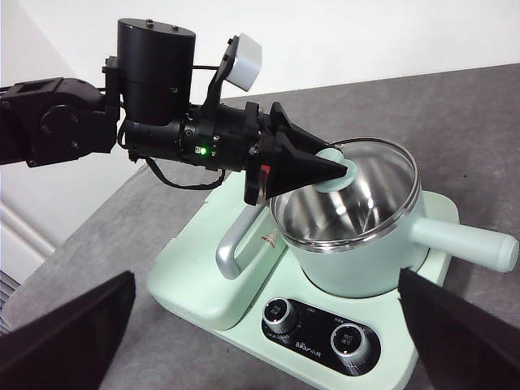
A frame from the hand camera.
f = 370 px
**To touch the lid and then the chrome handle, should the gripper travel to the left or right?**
left

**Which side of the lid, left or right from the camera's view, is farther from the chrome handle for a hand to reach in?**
right

